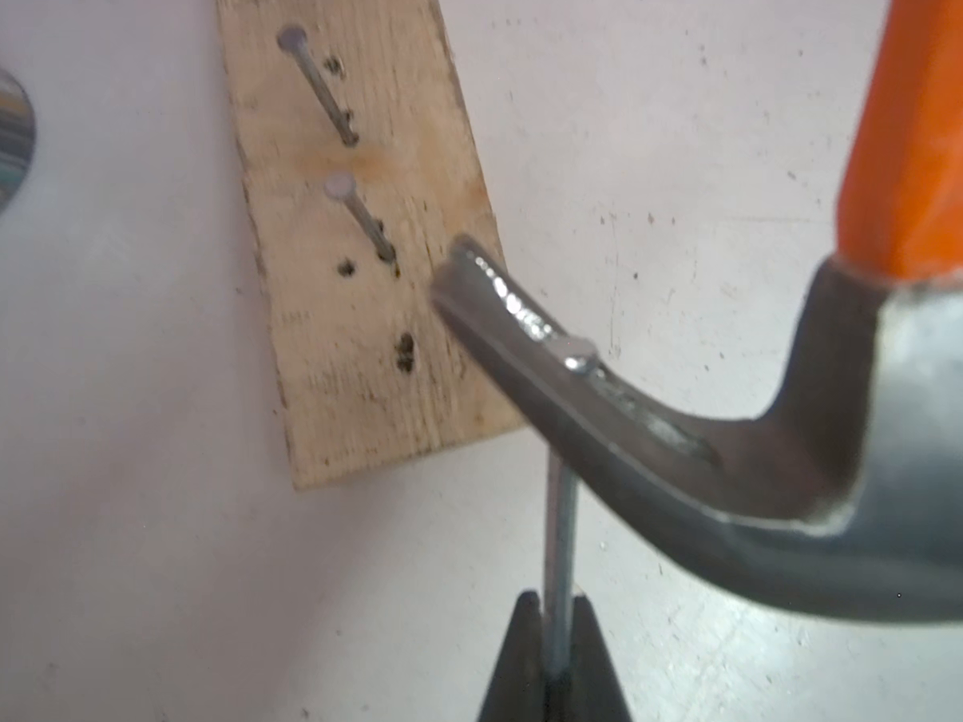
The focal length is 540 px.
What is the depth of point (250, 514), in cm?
19.6
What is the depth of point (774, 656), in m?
0.191
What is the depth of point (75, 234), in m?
0.216
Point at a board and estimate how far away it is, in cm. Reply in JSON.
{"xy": [387, 394], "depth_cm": 16.8}
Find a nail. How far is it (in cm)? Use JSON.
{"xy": [291, 38], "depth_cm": 14.2}
